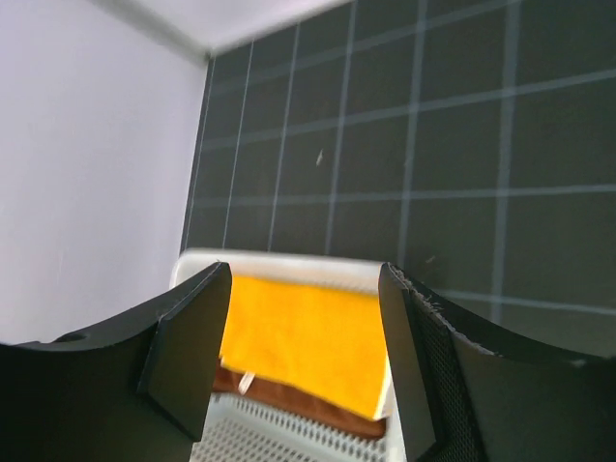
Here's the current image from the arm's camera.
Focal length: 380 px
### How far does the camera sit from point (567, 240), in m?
0.342 metres.

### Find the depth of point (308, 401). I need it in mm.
448 millimetres.

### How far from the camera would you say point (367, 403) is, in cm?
38.4 centimetres.

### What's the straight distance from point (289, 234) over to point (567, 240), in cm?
33.1 centimetres.

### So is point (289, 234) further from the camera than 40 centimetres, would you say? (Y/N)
Y.

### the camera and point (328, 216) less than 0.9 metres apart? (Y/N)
Y.

